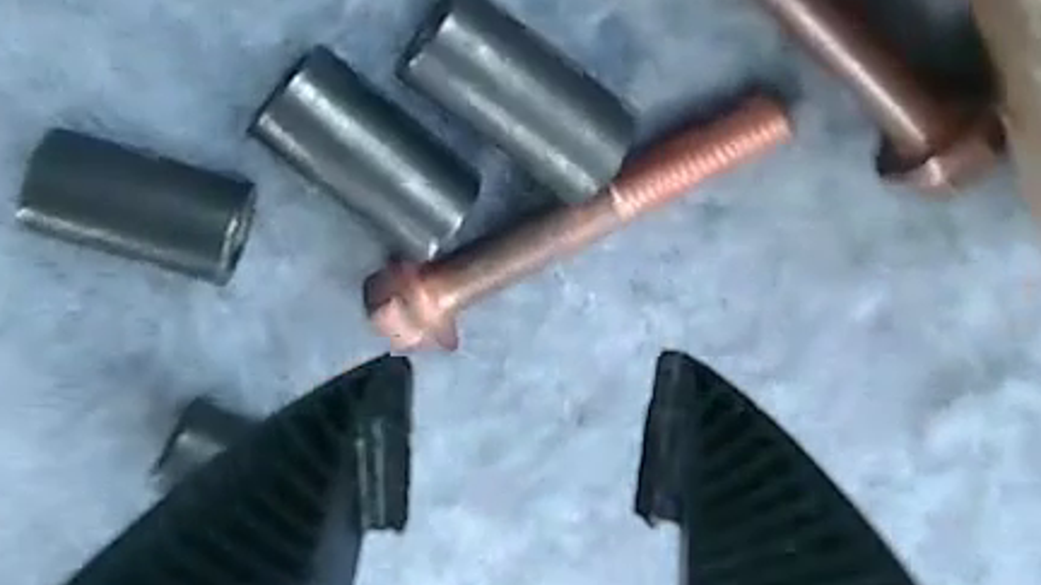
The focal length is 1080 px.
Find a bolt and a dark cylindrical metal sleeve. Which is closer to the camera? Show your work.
Bolt: at (415, 302), depth ≈ 18.2 cm
Dark cylindrical metal sleeve: at (475, 56), depth ≈ 15.8 cm
Comparison: 15.8 < 18.2
Closer to the camera: dark cylindrical metal sleeve
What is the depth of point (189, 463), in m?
0.20
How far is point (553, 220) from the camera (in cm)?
17.7
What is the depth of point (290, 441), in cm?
10.8
